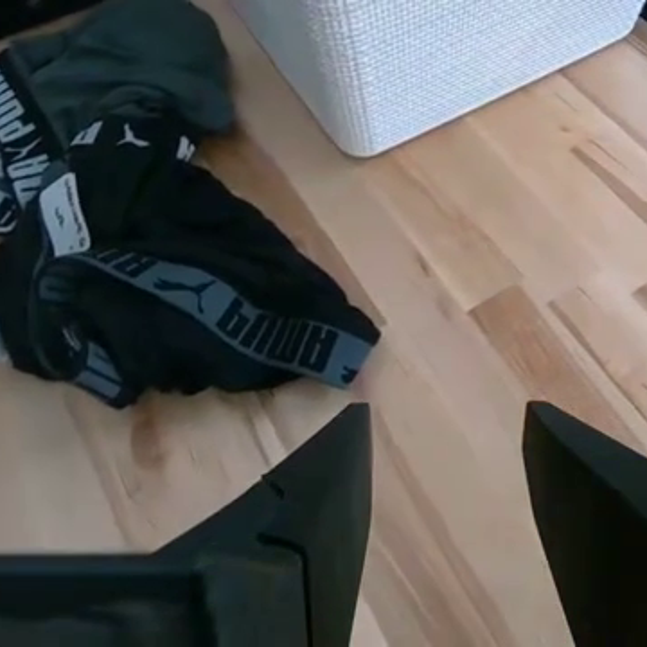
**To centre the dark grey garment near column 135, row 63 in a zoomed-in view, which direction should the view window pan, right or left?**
left

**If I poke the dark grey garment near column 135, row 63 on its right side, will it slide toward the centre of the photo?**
no

